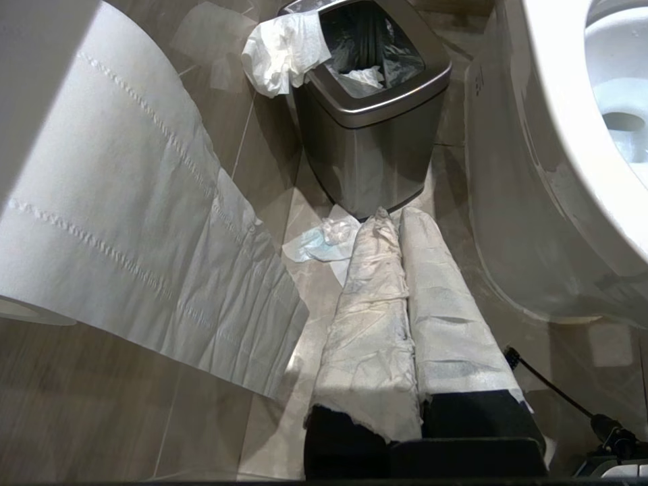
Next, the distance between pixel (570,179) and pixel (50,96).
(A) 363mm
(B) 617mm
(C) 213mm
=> A
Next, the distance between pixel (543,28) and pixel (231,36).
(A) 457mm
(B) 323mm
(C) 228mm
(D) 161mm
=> B
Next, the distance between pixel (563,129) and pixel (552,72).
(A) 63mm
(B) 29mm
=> A
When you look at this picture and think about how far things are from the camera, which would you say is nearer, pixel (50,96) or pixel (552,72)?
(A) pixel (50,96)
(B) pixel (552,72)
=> A
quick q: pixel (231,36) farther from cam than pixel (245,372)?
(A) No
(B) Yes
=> B
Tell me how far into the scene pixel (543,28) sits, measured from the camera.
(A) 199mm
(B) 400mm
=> B
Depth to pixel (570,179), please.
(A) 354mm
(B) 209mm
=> A
